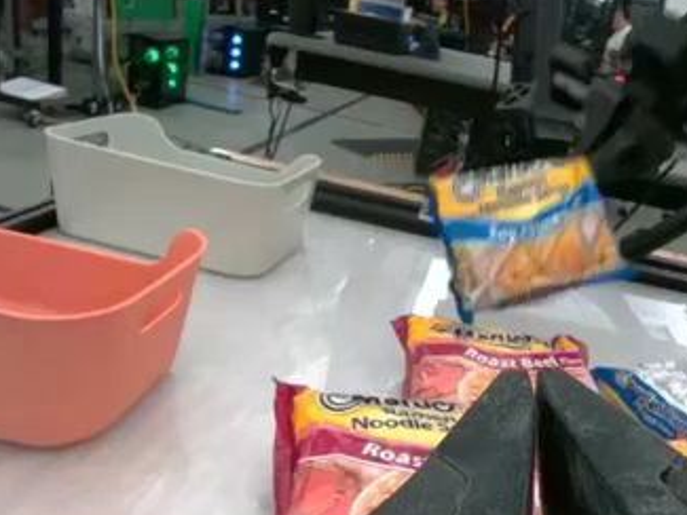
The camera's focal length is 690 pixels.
(1) As seen in the photo, which lies farther from the camera: the spot at column 89, row 273 or the spot at column 508, row 391?
Solution: The spot at column 89, row 273 lies farther out.
(2) Of the spot at column 406, row 11 and the spot at column 47, row 387, is the latter farther from the camera? (yes/no)
Solution: no
(3) Between the spot at column 387, row 271 and the spot at column 26, row 106, which is further from where the shot was taken?
Solution: The spot at column 26, row 106 is farther.
(4) What's the camera depth reading for the spot at column 540, row 321?
Solution: Approximately 57.5 centimeters.
(5) Q: distance between the spot at column 89, row 273 and the spot at column 26, row 106?
Solution: Straight line: 429.8 centimeters.
